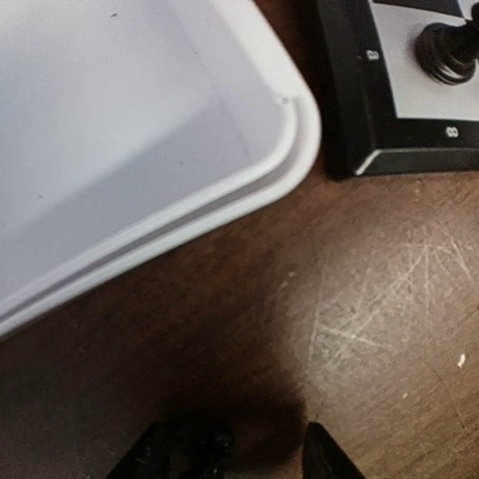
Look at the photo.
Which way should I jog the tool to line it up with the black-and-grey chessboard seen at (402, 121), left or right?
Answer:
right
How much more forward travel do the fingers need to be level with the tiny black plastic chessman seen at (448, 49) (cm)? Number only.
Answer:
1.5
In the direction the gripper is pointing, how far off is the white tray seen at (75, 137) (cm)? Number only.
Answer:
2.5
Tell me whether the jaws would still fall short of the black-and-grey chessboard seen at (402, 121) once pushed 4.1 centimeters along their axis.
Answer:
No.
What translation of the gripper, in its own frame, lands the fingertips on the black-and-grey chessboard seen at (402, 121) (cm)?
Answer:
3.9 right / 8.7 up / 1.7 forward
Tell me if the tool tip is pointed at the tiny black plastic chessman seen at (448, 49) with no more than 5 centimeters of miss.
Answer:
No.
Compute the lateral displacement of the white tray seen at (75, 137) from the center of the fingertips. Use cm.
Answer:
4.3 left
